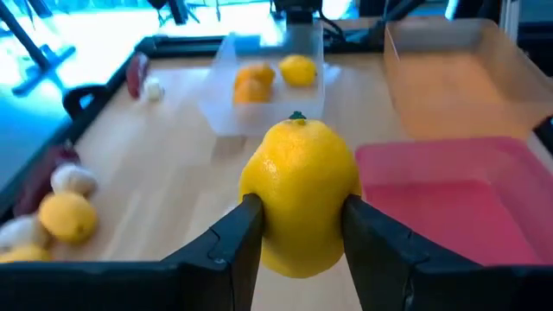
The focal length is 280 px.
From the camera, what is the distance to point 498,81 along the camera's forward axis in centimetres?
46.1

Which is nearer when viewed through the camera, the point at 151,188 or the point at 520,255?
the point at 520,255

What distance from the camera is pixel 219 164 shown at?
0.41 metres

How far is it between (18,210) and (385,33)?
2.080ft

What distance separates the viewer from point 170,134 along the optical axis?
45.7 cm

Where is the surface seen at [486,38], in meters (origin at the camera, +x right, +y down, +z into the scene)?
(0.375, -0.217, 0.502)

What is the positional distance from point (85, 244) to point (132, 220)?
0.06 m

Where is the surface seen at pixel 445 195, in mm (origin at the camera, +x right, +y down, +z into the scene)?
(203, 46, 340)

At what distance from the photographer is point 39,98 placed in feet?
7.15

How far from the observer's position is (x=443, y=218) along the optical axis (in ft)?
1.05

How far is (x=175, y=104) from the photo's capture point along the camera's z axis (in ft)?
1.68

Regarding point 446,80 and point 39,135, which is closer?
point 446,80

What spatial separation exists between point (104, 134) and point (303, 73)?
1.168ft

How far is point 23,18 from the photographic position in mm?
2967

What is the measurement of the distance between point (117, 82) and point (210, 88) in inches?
9.59

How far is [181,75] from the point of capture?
575mm

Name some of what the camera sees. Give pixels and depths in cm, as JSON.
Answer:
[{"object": "yellow oval lemon", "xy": [301, 194], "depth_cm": 9.1}]
